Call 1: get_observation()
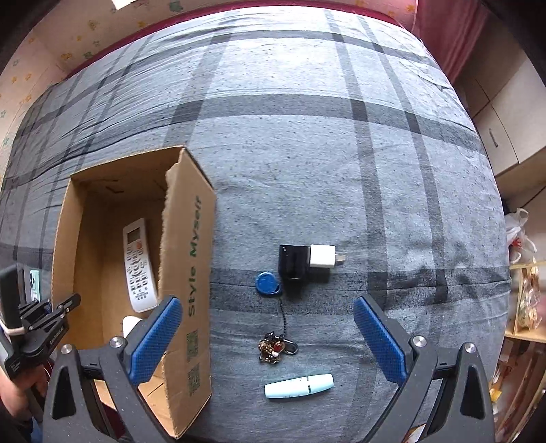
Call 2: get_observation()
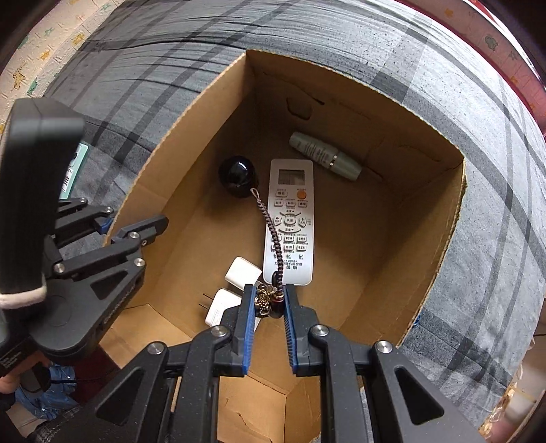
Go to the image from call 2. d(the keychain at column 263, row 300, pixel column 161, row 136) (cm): 28.3
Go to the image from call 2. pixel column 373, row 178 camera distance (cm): 21.9
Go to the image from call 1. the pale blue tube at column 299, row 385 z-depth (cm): 21.2
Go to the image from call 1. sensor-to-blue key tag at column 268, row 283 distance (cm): 25.4
